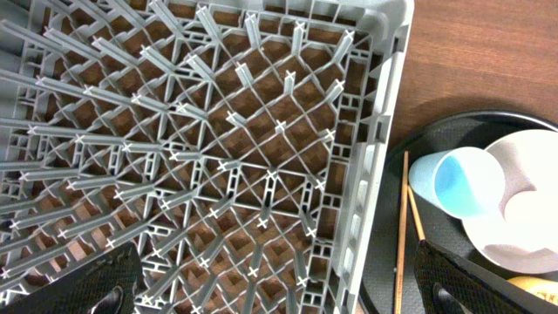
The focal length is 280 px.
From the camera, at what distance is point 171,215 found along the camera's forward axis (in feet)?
1.28

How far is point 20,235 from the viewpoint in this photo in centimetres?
39.9

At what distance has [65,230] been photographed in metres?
0.33

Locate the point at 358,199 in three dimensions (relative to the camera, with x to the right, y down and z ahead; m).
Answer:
(0.091, 0.048, 0.330)

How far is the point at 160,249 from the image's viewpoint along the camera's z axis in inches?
13.80

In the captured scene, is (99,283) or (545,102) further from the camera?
(545,102)

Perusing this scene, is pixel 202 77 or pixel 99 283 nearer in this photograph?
pixel 99 283

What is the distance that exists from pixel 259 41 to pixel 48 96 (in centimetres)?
31.2

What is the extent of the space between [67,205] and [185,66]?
0.26 metres

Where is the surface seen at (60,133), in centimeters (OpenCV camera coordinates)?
(-27.8, -3.0, 35.4)

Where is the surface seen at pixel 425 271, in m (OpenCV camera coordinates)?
(0.046, 0.036, 0.090)

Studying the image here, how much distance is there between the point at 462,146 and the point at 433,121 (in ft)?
0.17

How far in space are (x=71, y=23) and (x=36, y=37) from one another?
2.19 inches

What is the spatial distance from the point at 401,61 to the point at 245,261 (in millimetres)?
317

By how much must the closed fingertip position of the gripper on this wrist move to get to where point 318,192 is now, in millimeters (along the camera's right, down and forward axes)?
(53, 13, 293)

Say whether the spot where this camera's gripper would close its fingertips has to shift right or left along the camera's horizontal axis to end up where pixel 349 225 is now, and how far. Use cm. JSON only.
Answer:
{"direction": "right", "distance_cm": 8.3}

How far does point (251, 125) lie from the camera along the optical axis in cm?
39.2

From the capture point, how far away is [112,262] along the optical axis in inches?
3.15

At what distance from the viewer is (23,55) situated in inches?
15.37

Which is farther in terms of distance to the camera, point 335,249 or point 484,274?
point 335,249

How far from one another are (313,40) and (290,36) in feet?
0.10

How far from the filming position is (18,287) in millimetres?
405

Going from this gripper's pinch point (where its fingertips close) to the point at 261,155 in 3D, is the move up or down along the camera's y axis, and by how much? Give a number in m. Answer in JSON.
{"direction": "up", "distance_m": 0.037}

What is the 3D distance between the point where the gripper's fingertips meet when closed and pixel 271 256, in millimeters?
317

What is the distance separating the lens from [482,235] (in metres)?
0.38
